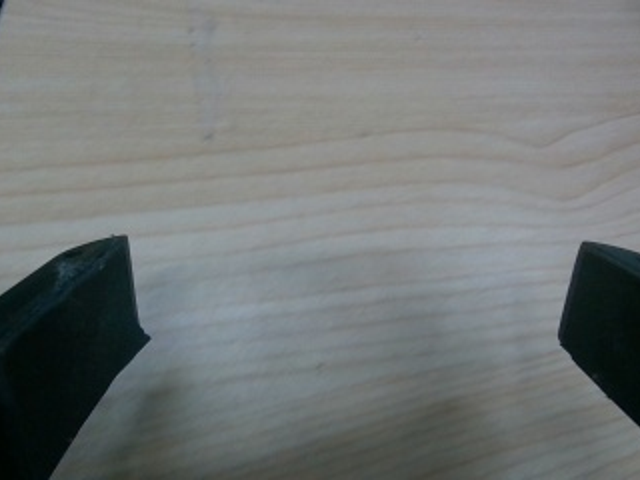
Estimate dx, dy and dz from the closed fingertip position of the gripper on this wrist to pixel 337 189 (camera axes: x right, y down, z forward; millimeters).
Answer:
(-1, -24, 29)

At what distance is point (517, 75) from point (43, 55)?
0.194 m

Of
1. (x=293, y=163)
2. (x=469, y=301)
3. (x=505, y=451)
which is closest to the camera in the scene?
(x=505, y=451)

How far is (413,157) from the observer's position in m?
0.154

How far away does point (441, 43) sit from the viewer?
0.640 feet

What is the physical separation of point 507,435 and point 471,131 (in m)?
0.107

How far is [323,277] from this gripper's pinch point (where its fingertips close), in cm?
1.3

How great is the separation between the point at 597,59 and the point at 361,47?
0.357ft

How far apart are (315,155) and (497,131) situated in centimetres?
7.2

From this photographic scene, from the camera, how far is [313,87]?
6.71 inches

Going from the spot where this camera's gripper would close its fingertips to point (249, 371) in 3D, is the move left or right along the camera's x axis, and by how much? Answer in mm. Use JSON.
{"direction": "left", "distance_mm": 24}

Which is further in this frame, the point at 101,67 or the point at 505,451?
the point at 101,67

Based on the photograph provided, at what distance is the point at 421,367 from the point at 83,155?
125 mm

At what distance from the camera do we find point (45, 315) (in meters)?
0.061

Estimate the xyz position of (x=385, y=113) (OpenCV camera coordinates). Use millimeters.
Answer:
(25, -48, 165)

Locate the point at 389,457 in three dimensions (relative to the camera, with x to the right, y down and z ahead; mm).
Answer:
(16, 51, 101)

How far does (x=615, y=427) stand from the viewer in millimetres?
110

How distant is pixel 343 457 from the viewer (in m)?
0.100

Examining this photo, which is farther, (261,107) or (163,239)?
(261,107)

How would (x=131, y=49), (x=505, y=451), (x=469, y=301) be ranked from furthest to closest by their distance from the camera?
(x=131, y=49), (x=469, y=301), (x=505, y=451)

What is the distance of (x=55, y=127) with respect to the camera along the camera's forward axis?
147 millimetres

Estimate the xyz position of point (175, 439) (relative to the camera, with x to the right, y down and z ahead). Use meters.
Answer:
(-0.033, 0.046, 0.099)

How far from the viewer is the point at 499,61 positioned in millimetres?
191

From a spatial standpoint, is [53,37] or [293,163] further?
[53,37]

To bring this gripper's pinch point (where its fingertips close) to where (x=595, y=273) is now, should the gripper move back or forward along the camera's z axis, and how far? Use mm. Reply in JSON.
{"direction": "back", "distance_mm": 30}

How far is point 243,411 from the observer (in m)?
0.103

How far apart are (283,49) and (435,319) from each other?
0.421 ft
